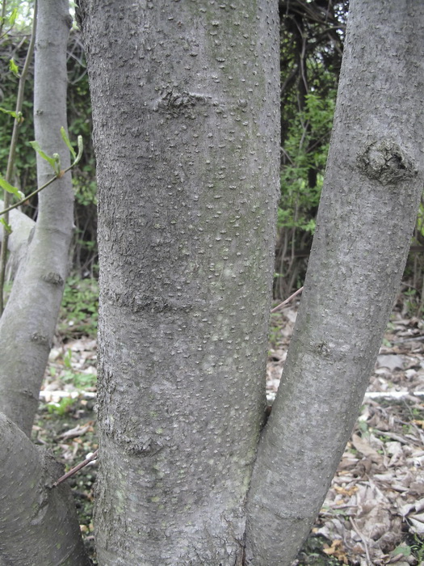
Which of these two is further from the camera: the bare twig @ [76, 468], the tree knot @ [385, 162]?
A. the tree knot
B. the bare twig
B.
Before I go further, how long is the tree knot @ [385, 162]?
A. 0.046 metres
B. 0.078 metres
C. 0.016 metres
D. 0.027 metres
A.
Estimate the distance that separates the tree knot @ [385, 162] and the bare twig @ [76, 468].
A. 1.305 metres
B. 0.693 metres
C. 2.458 metres
D. 0.368 metres
D.
From this photo, how wide is the bare twig @ [76, 468]?
0.005 metres.
